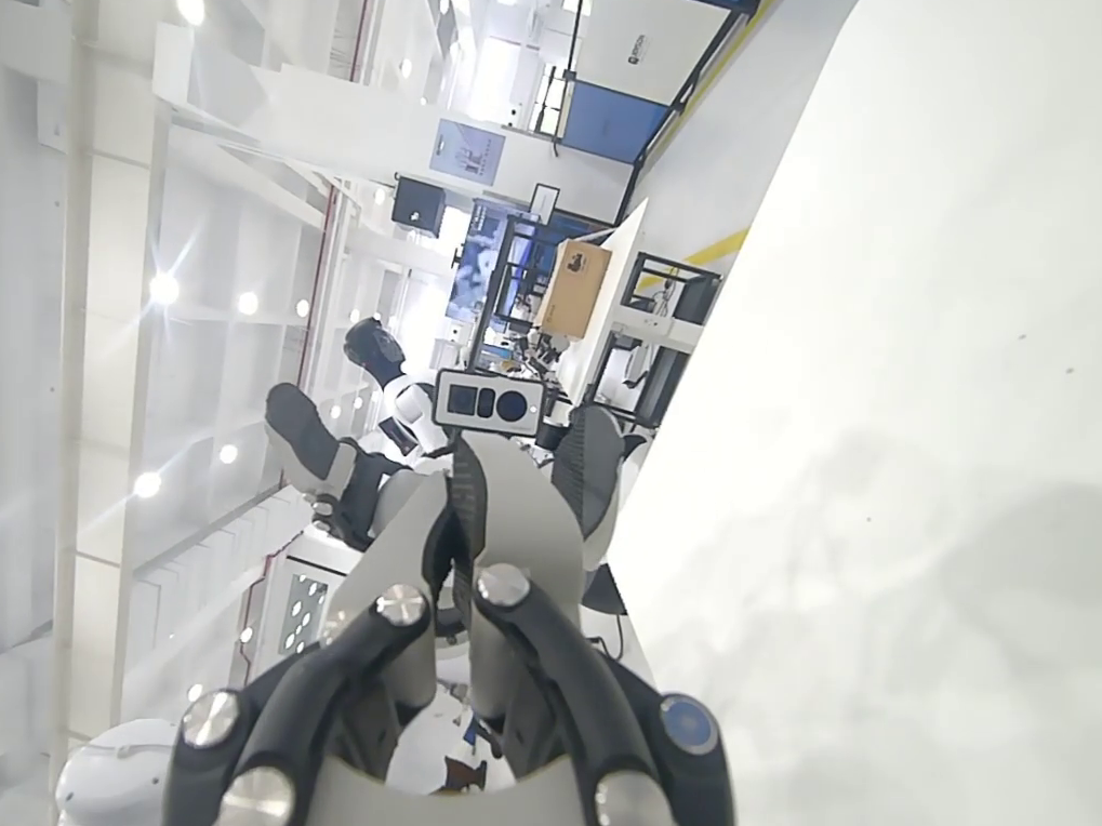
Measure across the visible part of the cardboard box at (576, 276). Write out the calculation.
Real span ≈ 33.0 cm
Opposite edges: (559, 334), (587, 242)
Span in pixels = √((587 - 559)² + (334 - 242)²) = 96 px
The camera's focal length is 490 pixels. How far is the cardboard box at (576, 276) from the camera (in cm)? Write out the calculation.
Distance = focal length × real span / span in pixels = 490 × 33.0 / 96 = 168.4 cm
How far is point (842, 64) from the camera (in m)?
0.39
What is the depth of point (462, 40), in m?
4.78
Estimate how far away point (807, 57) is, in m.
2.03
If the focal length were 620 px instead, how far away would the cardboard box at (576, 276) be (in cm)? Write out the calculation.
Distance = focal length × real span / span in pixels = 620 × 33.0 / 96 = 213.1 cm
